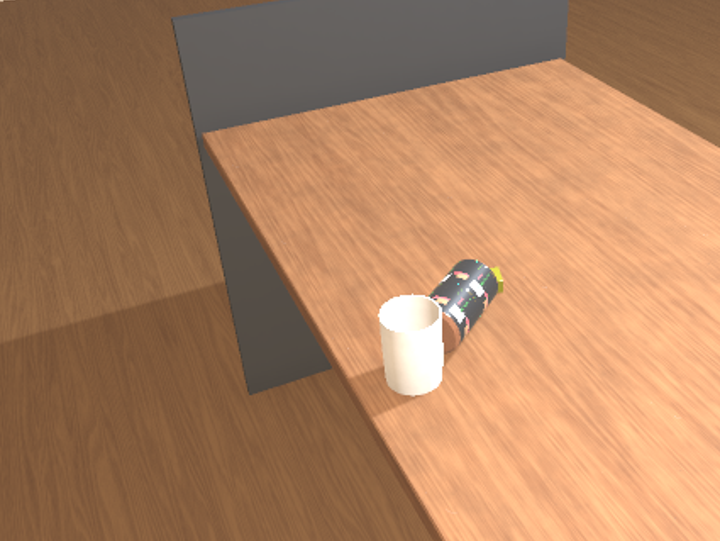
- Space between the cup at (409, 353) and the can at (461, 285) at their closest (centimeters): 1.1
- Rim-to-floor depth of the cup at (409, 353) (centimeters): 8.6
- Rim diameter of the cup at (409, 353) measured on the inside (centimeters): 6.6
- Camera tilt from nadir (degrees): 56
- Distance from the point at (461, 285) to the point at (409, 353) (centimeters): 13.8
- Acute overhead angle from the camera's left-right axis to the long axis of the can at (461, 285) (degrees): 59
